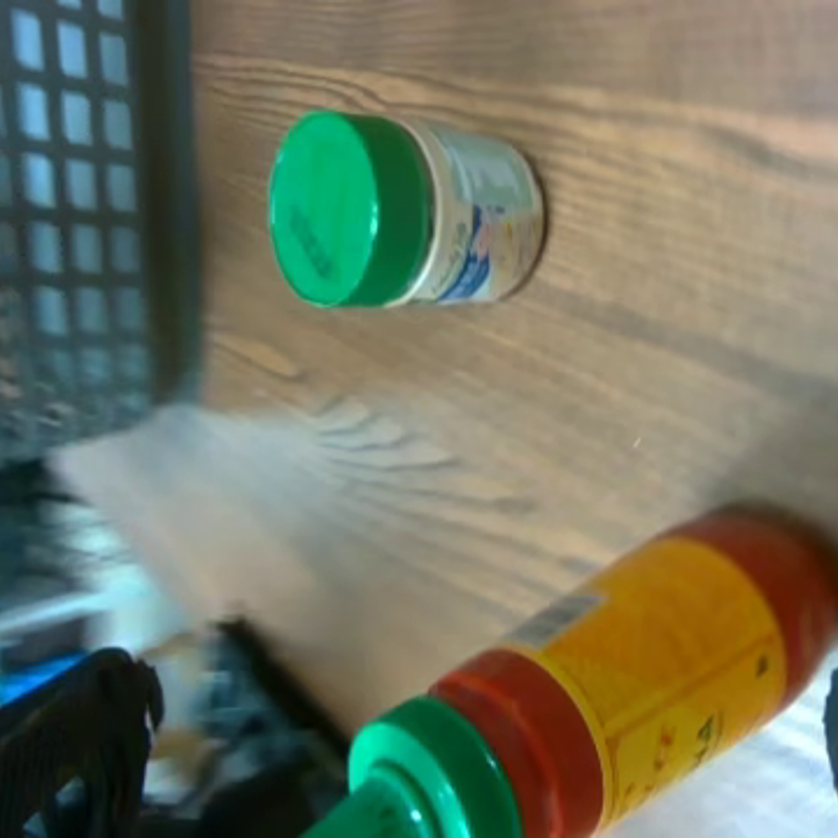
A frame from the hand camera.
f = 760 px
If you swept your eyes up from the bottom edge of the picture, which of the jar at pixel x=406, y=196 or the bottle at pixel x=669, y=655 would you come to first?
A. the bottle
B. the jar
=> A
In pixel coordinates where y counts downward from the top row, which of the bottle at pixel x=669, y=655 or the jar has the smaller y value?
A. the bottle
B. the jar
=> B
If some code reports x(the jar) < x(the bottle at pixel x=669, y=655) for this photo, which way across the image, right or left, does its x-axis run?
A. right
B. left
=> A
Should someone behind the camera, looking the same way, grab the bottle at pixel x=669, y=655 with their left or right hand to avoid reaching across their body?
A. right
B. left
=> A
